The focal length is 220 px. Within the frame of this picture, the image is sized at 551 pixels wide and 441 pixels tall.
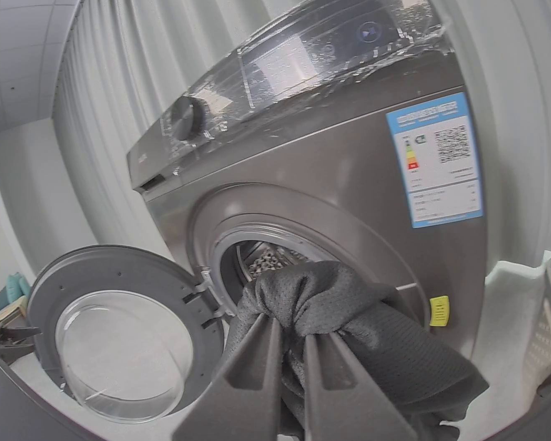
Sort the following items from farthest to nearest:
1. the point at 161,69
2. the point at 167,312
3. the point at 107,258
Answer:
the point at 161,69 > the point at 167,312 > the point at 107,258

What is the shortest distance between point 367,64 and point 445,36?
0.067 metres

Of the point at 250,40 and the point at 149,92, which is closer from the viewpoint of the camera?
the point at 250,40

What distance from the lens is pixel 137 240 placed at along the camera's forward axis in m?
1.898

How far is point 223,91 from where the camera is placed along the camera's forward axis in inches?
8.73

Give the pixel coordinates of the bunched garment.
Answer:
(371, 340)

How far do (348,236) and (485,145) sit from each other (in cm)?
16.5

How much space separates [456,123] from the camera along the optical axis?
0.419 feet

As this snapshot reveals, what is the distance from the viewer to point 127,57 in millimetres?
967

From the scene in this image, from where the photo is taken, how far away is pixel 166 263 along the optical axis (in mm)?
436

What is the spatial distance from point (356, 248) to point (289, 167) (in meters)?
0.122

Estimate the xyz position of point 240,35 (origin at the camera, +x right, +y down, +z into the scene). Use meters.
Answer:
(-0.147, -0.712, 0.655)

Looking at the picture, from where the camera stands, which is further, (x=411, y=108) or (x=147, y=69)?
(x=147, y=69)

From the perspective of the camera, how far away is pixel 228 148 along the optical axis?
0.840 feet

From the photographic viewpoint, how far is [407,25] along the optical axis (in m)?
0.104

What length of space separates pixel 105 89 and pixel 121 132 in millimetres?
442

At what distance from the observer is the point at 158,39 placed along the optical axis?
81.1 cm

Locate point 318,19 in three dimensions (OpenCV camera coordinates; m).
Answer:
(0.037, -0.176, 0.139)
